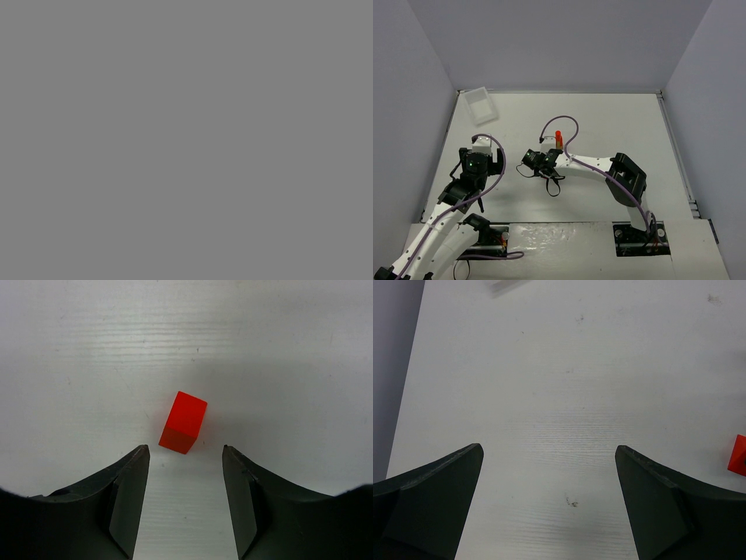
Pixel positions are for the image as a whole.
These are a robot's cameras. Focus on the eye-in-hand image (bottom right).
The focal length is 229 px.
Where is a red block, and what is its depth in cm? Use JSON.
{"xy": [739, 455], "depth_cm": 27.3}
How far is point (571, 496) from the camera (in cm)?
29.9
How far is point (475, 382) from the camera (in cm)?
35.4
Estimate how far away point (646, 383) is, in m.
0.317
